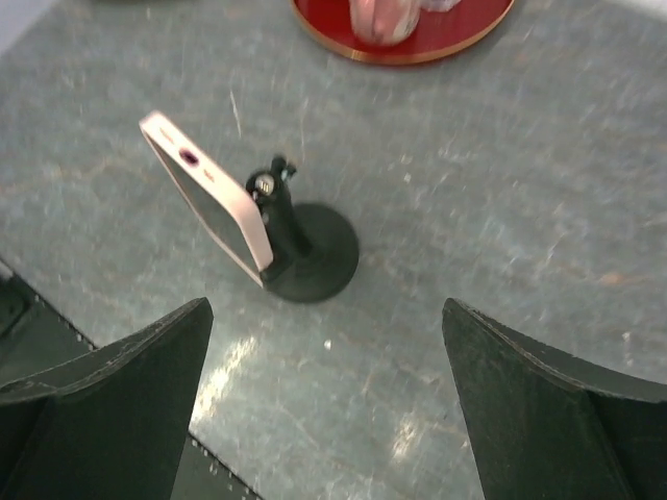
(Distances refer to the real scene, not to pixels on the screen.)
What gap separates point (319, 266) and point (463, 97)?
26.8cm

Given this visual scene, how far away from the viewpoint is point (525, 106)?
472 mm

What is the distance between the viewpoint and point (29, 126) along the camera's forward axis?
54.2cm

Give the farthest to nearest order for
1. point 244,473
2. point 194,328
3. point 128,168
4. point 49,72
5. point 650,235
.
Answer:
point 49,72, point 128,168, point 650,235, point 244,473, point 194,328

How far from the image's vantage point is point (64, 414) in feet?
0.221

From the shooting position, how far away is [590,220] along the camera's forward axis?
42.4 centimetres

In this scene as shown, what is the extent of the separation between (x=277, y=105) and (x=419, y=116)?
0.575 feet

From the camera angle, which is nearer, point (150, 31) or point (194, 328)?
point (194, 328)

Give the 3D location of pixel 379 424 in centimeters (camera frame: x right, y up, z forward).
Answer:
(4.6, -16.5, 38.6)

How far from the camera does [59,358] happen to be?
1.433ft

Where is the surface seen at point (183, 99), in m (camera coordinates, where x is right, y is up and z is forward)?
(-0.192, 0.197, 0.528)

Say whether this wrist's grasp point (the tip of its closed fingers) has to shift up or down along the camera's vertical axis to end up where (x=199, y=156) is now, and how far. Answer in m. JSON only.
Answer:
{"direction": "up", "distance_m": 0.063}

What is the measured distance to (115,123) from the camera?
1.734 feet

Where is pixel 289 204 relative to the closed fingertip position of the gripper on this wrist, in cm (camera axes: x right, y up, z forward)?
(-3.0, 5.5, 15.4)

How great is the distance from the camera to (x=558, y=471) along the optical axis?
0.247ft

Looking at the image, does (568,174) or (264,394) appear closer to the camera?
(264,394)

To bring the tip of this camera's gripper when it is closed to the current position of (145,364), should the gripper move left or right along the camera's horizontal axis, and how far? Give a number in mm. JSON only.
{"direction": "left", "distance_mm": 43}

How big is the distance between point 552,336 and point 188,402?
375 millimetres

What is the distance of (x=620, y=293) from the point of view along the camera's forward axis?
39.8cm

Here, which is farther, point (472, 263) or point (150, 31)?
point (150, 31)

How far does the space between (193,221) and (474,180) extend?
0.323 m

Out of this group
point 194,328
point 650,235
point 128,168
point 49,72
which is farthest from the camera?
point 49,72

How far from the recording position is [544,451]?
0.262 ft

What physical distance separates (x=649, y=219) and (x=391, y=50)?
34.8cm

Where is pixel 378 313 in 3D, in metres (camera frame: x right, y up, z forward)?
(0.048, -0.064, 0.418)

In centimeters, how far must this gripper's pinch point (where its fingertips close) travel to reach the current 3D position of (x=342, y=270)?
28.2

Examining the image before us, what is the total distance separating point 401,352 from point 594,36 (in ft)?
1.474
